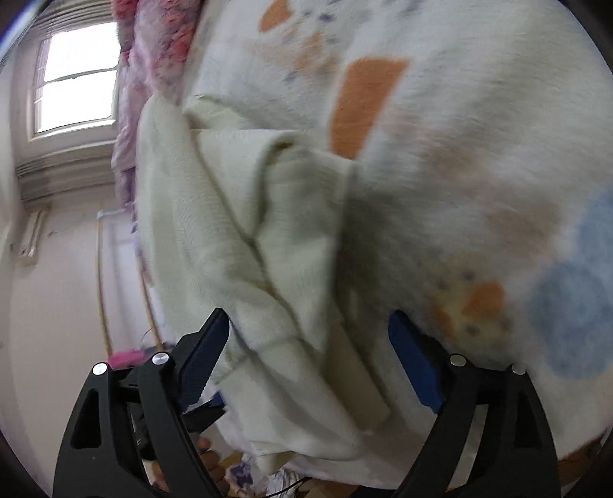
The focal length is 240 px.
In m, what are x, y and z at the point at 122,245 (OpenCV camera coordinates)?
(-2.120, -0.042, 2.120)

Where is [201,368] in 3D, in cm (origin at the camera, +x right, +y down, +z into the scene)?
(-4.4, 5.0, 8.3)

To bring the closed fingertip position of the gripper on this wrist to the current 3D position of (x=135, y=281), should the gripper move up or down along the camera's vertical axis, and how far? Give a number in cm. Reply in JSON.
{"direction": "down", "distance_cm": 29.6}

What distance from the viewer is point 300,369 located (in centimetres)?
9.8

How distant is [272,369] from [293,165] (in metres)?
0.095

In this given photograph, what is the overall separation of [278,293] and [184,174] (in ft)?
0.295

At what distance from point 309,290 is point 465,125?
0.331 feet

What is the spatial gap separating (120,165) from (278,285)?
3.316ft

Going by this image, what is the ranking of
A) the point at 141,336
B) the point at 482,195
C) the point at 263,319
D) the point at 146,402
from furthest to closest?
the point at 141,336 > the point at 263,319 > the point at 482,195 > the point at 146,402

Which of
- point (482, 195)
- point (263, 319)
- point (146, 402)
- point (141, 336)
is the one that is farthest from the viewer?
point (141, 336)

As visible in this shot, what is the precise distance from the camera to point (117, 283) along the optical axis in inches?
71.51

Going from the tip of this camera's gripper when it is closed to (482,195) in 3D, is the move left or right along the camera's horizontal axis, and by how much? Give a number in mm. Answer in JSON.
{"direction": "right", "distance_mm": 71}

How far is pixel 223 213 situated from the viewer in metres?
0.117

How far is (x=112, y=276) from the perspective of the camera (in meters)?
1.833

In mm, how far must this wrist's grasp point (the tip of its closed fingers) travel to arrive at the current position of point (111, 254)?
2849

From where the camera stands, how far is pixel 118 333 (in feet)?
4.994

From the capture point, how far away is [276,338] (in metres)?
0.100

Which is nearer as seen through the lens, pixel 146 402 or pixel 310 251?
pixel 146 402

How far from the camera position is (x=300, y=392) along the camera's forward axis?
97 mm

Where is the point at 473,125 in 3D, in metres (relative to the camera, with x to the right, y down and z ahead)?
(0.068, -0.050, 0.068)

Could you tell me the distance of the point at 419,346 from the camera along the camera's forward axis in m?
0.084

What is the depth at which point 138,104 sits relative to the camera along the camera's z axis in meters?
0.488

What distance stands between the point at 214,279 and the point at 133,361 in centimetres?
181.0

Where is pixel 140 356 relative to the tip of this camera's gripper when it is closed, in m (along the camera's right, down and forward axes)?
(-1.198, 0.744, 1.137)

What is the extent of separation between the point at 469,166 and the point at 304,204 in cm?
7.5

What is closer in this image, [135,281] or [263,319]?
[263,319]
